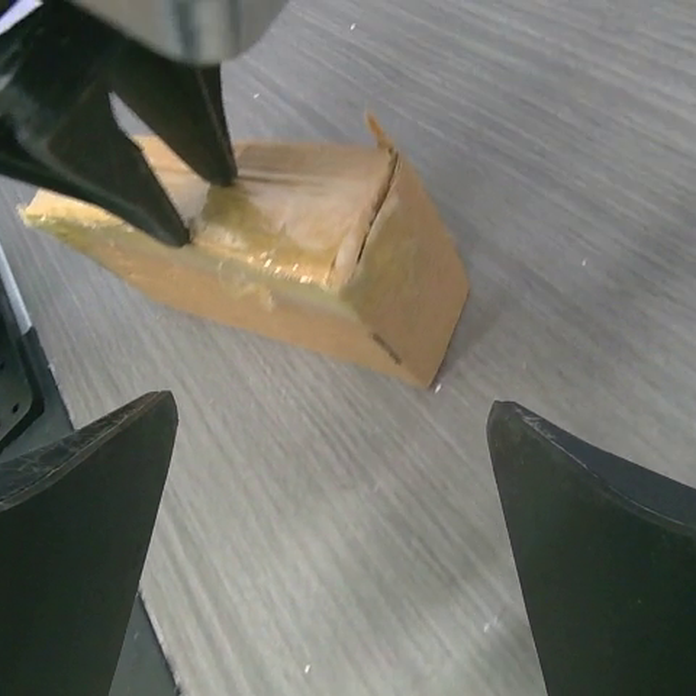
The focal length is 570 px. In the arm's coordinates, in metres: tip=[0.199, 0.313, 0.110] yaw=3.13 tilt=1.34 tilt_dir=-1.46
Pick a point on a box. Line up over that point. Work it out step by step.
Box: at (325, 254)
Where the gripper would land: (437, 483)
Gap right in the picture ≈ 0.000 m
Gap up in the picture ≈ 0.048 m
Picture right, in the arm's axes = (cos(yaw), sin(yaw)) = (cos(3.13), sin(3.13)) = (-1.000, 0.012)
Picture up, in the arm's axes = (-sin(yaw), cos(yaw)) = (-0.012, -1.000)
Move = gap right × picture right + gap up × picture up = 0.000 × (-1.000, 0.012) + 0.048 × (-0.012, -1.000) = (-0.001, -0.048) m
Target = tip + move = (0.199, 0.313) + (-0.001, -0.048) = (0.198, 0.265) m
Length of the move = √((-0.001)² + (-0.048)²) = 0.048 m
Lined up before the move (within 0.02 m)? 0.048 ≥ 0.02, so no
